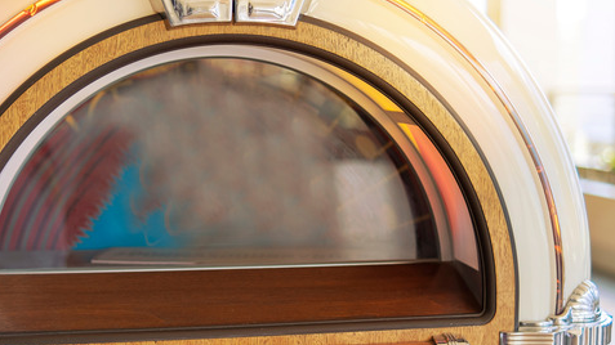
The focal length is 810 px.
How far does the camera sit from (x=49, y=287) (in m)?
1.37

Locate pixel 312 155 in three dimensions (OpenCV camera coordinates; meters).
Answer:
(0.01, -0.03, 1.58)

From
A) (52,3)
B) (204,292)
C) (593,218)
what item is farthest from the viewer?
(593,218)

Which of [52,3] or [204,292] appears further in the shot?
[204,292]

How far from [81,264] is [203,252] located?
23 cm

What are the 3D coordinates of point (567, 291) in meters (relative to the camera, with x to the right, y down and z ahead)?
(0.39, 0.18, 1.20)

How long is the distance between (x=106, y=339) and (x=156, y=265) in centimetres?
42

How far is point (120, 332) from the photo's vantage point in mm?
1130

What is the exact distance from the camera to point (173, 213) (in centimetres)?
157

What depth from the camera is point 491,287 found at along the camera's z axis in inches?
47.0

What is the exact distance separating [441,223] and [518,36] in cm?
521

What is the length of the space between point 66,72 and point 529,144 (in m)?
0.67

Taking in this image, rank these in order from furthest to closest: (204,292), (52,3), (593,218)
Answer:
1. (593,218)
2. (204,292)
3. (52,3)

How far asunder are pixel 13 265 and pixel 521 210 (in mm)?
905

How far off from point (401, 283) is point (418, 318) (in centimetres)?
19

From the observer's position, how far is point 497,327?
1.20 meters

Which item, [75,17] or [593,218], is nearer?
[75,17]

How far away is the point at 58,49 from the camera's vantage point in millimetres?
1092

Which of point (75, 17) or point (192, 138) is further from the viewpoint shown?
point (192, 138)

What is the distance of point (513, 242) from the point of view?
3.89ft

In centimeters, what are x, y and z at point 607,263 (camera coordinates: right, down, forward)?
(197, 60, 528)

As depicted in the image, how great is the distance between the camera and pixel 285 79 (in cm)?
155

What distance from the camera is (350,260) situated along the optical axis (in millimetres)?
1570
